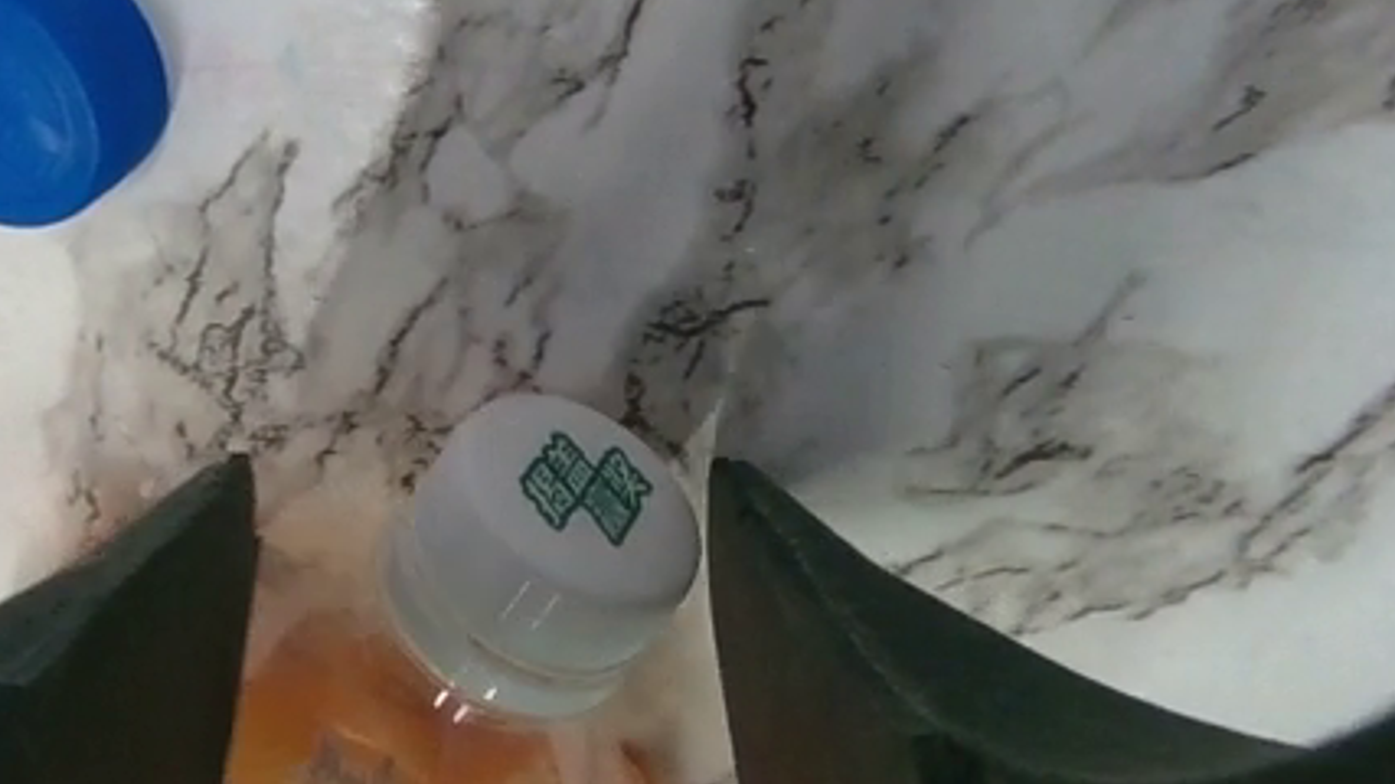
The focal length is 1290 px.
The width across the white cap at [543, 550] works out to 1 inch.
